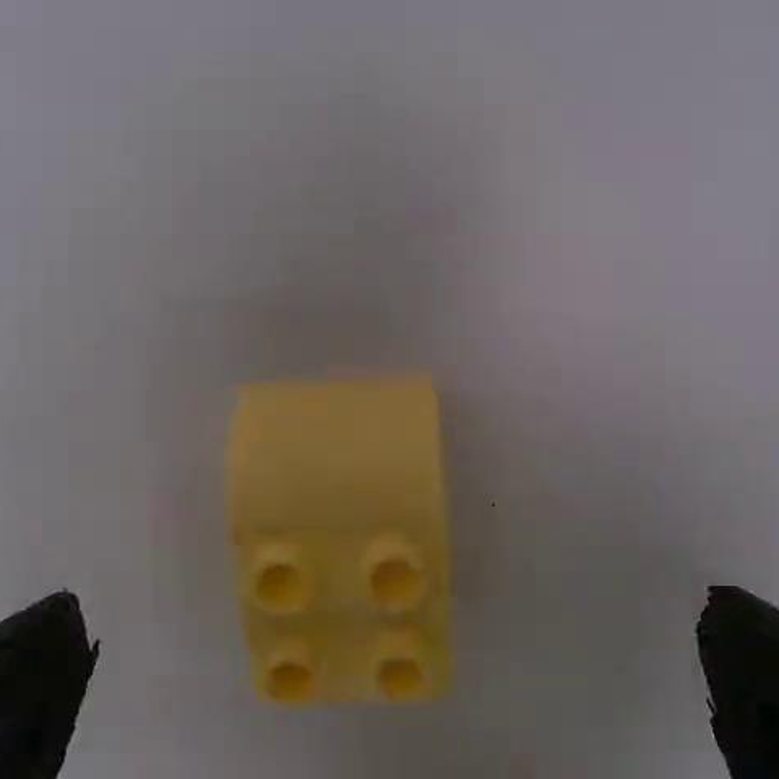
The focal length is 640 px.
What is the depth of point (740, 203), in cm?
10.1
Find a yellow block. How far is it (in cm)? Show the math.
Position in the image: (344, 546)
Edge pixels: (329, 381), (347, 702)
Span in pixels = √((347 − 329)² + (702 − 381)²) = 322 px
Actual span ≈ 4.8 cm
Distance from the camera = focal length × actual span / span in pixels = 640 × 4.8 / 322 = 9.5 cm
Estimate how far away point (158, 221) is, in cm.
10.1
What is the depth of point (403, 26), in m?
0.09
